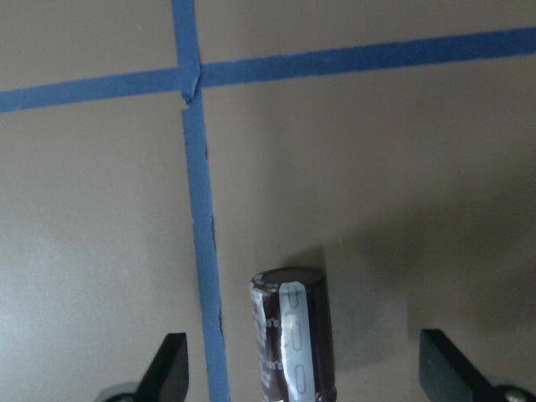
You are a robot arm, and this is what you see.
Q: Which gripper-frame move puts the fingers right at the capacitor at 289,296, in inches? Return JSON. Count left and down and forward as positive.
A: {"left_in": 0.2, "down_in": -1.0, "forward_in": -0.7}
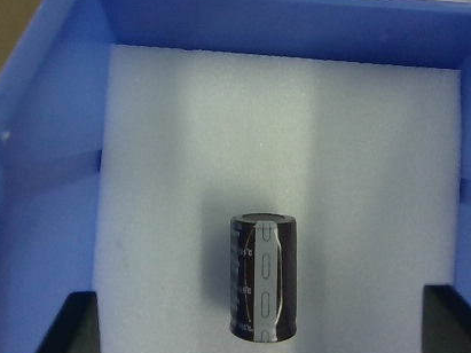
Q: Which gripper-frame move puts the fingers right at the blue plastic bin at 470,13, in inches? Return JSON. Use signs: + is left and down and forward.
A: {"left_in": -3.8, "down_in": -3.6, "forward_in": 3.0}
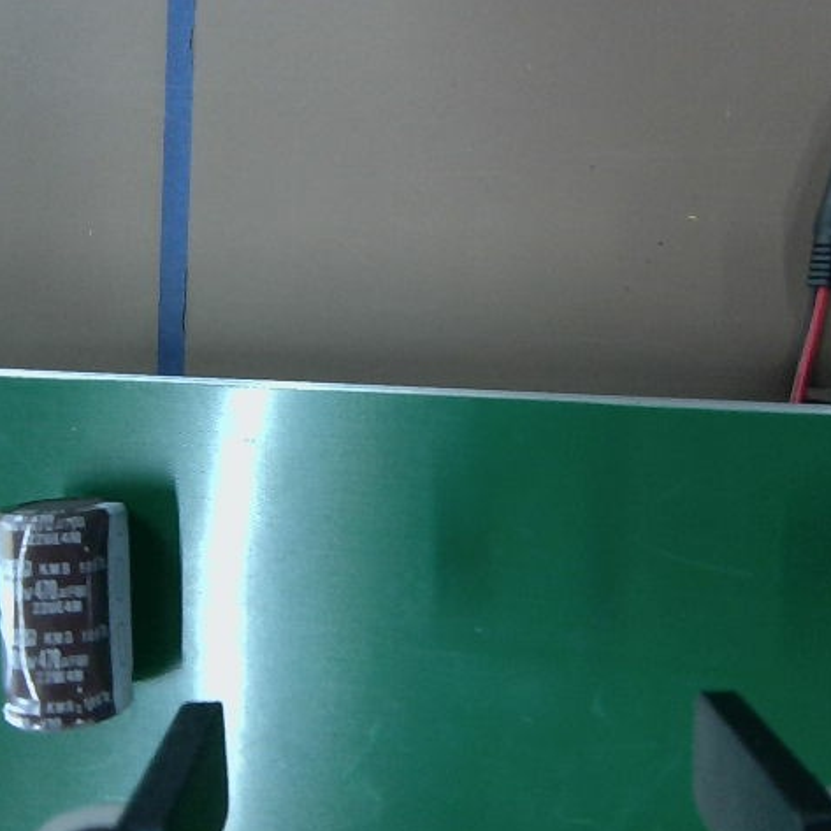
Q: Which gripper-frame move puts the fingers right at the capacitor at 60,549, in inches? Return JSON. Use signs: + is left and down and forward.
A: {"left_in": 3.7, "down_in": -0.9, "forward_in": 1.8}
